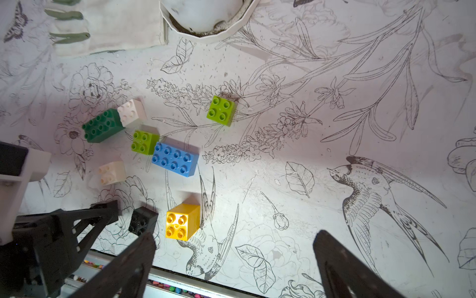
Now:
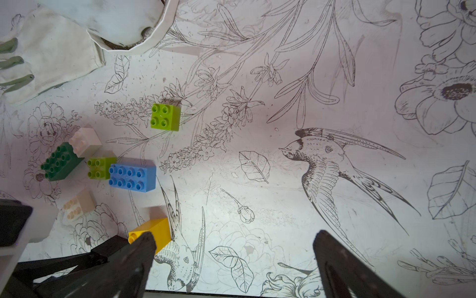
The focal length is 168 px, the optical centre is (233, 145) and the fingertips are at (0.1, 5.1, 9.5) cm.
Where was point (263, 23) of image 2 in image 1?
[337, 48]
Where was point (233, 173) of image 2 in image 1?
[277, 180]
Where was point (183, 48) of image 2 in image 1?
[251, 50]
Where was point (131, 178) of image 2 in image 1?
[176, 160]
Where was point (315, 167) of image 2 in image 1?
[358, 194]
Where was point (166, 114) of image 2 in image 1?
[226, 109]
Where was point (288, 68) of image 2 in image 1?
[353, 96]
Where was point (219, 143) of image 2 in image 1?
[268, 149]
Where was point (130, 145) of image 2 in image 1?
[176, 128]
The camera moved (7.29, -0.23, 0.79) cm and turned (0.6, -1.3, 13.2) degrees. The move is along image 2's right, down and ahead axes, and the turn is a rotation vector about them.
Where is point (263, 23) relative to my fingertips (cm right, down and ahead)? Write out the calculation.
In image 1: (337, 48)
Lens distortion: small
Without the rotation = (337, 48) rotated by (-0.6, 1.3, -13.2) degrees = (317, 27)
Disparity in x = 317 - 263 = 54 px
Pixels from centre = 317 - 233 = 84 px
Depth = (focal length × move right - pixels from centre × move ahead) / disparity = (168 × 7.29 - 84 × 0.79) / 54 = (1224.72 - 66.36) / 54 = 1158.36 / 54 = 21.5 cm
Right of the camera ≈ 3.7 cm
Down from the camera ≈ -14.6 cm
Offset = (right, down, depth) - fingertips = (3.7, -14.6, 21.5) - (0.1, 5.1, 9.5) = (3.6, -19.7, 12.0) cm
Between the fingers? no
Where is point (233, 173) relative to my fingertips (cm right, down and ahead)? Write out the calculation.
In image 1: (277, 180)
Lens distortion: small
Without the rotation = (277, 180) rotated by (-0.6, 1.3, -13.2) degrees = (288, 171)
Disparity in x = 288 - 233 = 55 px
Pixels from centre = 288 - 233 = 55 px
Depth = (focal length × move right - pixels from centre × move ahead) / disparity = (168 × 7.29 - 55 × 0.79) / 55 = (1224.72 - 43.45) / 55 = 1181.27 / 55 = 21.5 cm
Right of the camera ≈ 0.0 cm
Down from the camera ≈ 3.3 cm
Offset = (right, down, depth) - fingertips = (0.0, 3.3, 21.5) - (0.1, 5.1, 9.5) = (-0.1, -1.8, 12.0) cm
Between the fingers? no
